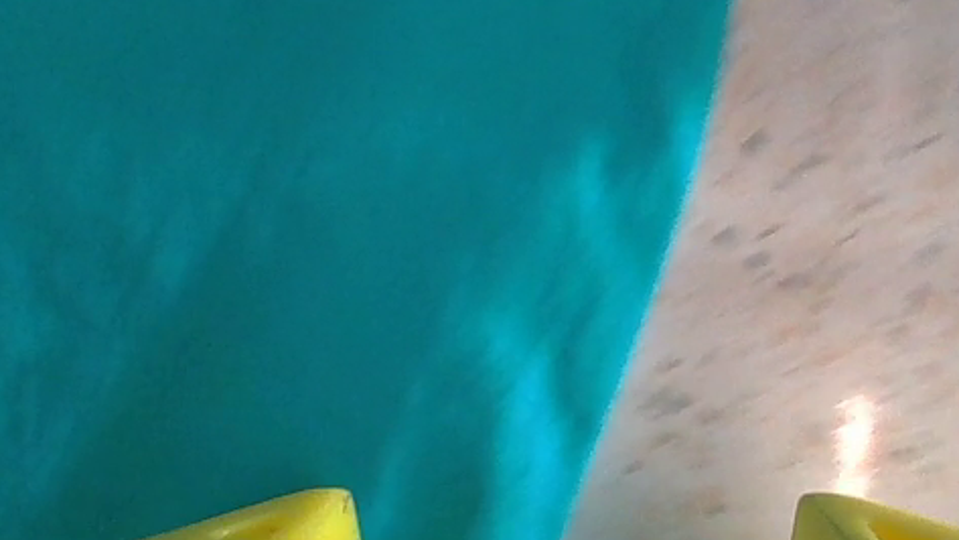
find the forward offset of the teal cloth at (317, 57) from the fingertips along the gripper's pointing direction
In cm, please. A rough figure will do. 6 cm
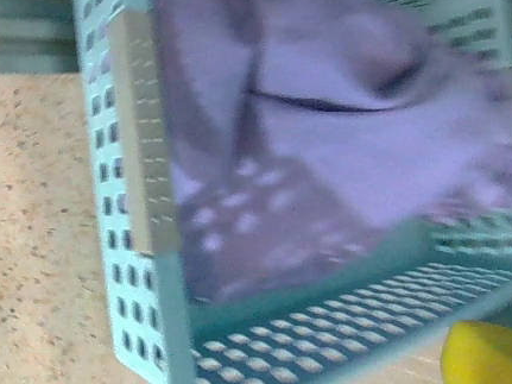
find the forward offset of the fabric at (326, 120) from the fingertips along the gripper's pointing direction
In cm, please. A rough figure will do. 10 cm
